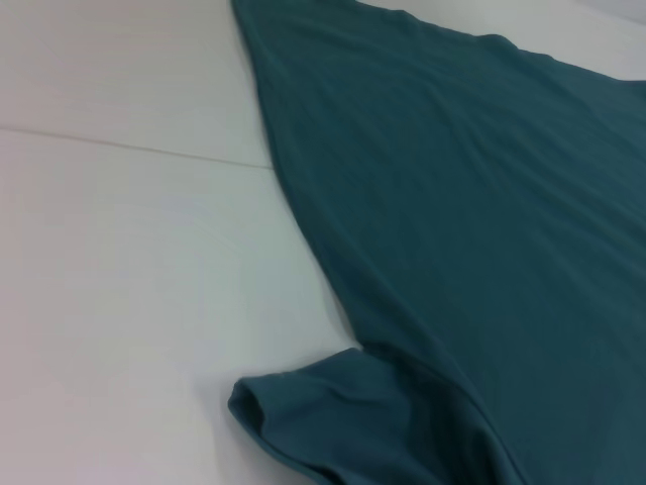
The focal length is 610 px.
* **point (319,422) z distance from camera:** 23.4 cm
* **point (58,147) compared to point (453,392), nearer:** point (453,392)
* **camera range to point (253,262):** 29.2 cm
